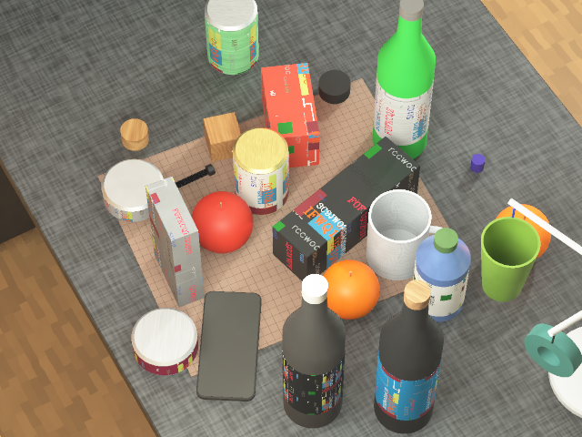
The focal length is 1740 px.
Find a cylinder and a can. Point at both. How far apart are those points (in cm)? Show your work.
Cylinder: pixel (135, 135), depth: about 241.8 cm
Can: pixel (261, 169), depth: about 228.1 cm
Gap in the image plane: about 18.5 cm
Depth gap = 241.8 - 228.1 = 13.7 cm
Total distance = sqrt(gap in the image plane^2 + depth gap^2) = sqrt(18.5^2 + 13.7^2) = 23.0 cm
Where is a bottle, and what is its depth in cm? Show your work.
Position in the image: (405, 83)
Edge pixels: (376, 76), (433, 80)
Span in the image = sqrt((433 - 376)^2 + (80 - 76)^2) = 57 px
True span: about 7.5 cm
Distance = focal length * true span / span in the image = 1740 * 7.5 / 57 = 228.9 cm
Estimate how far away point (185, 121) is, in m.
2.46
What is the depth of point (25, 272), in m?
3.21
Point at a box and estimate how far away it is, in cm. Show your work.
Position in the image: (341, 209)
Edge pixels: (281, 262), (410, 158)
Span in the image = sqrt((410 - 281)^2 + (262 - 158)^2) = 166 px
True span: about 22.2 cm
Distance = focal length * true span / span in the image = 1740 * 22.2 / 166 = 232.7 cm
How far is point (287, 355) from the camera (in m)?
2.07
